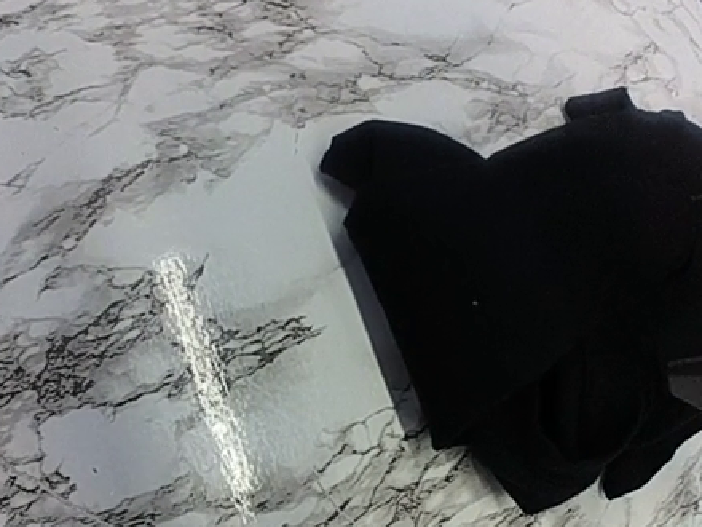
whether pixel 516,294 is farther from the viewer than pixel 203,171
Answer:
no
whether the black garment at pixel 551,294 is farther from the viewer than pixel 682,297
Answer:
no
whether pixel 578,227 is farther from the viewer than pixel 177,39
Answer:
no
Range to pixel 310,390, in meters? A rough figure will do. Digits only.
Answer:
0.22
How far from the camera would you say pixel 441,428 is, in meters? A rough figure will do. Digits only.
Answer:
0.20
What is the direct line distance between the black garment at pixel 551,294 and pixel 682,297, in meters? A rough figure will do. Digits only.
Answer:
0.12
